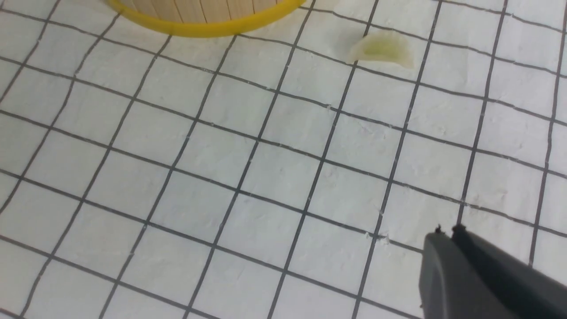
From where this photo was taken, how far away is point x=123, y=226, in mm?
268
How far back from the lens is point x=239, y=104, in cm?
29.9
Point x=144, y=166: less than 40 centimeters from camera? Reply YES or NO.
YES
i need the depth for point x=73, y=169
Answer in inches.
11.2
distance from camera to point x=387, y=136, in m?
0.286
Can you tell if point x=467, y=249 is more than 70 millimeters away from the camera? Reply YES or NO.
YES
